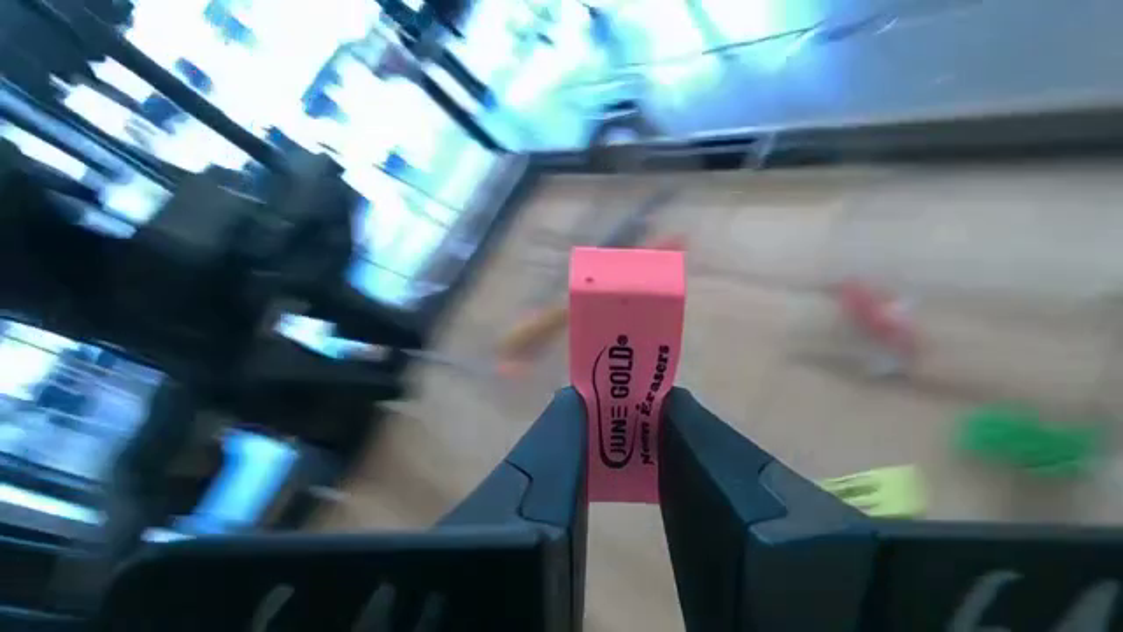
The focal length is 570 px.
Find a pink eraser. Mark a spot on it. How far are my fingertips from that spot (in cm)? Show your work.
Where the fingertips would meet: pixel (627, 413), depth ≈ 10.9 cm
Pink eraser: pixel (634, 350), depth ≈ 9.2 cm
Ahead = object depth − fingertip depth = 9.2 − 10.9 = -1.7 cm
Right of the fingertips ≈ 0.0 cm
Down from the fingertips ≈ -1.3 cm
Distance = √(ahead² + right² + down²) = √((-1.7)² + 0.0² + (-1.3)²) = 2.1 cm
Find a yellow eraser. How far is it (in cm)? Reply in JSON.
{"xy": [883, 490], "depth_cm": 24.7}
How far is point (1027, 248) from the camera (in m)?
0.270
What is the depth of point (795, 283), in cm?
35.0
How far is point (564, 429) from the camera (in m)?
0.086
